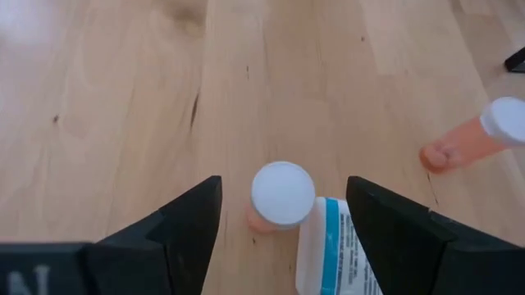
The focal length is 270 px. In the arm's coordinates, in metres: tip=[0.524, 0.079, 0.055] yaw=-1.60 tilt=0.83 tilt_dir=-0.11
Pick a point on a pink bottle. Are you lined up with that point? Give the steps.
Pink bottle: at (281, 196)
Spot straight below the gripper: (286, 193)
Error right in the picture ≈ -0.002 m
Error up in the picture ≈ -0.002 m
Picture right, in the arm's axes = (cos(yaw), sin(yaw)) = (cos(-1.60), sin(-1.60)) = (-0.029, -1.000)
Picture up, in the arm's axes = (-sin(yaw), cos(yaw)) = (1.000, -0.029)
Move = error right · picture right + error up · picture up = -0.002 · (-0.029, -1.000) + (-0.002) · (1.000, -0.029) = (-0.002, 0.002) m
New position = tip + move = (0.524, 0.079) + (-0.002, 0.002) = (0.522, 0.081) m
Distance to move = √((-0.002)² + 0.002²) = 0.003 m
Lined up (within 0.02 m)? 0.003 < 0.02, so yes
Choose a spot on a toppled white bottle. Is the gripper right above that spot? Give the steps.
Toppled white bottle: at (335, 250)
Spot straight below the gripper: (286, 193)
Error right in the picture ≈ 0.026 m
Error up in the picture ≈ -0.020 m
Picture right, in the arm's axes = (cos(yaw), sin(yaw)) = (cos(-1.60), sin(-1.60)) = (-0.029, -1.000)
Picture up, in the arm's axes = (-sin(yaw), cos(yaw)) = (1.000, -0.029)
Move = error right · picture right + error up · picture up = 0.026 · (-0.029, -1.000) + (-0.020) · (1.000, -0.029) = (-0.021, -0.025) m
New position = tip + move = (0.524, 0.079) + (-0.021, -0.025) = (0.503, 0.054) m
Distance to move = √((-0.021)² + (-0.025)²) = 0.033 m
Lined up (within 0.02 m)? 0.033 ≥ 0.02, so no
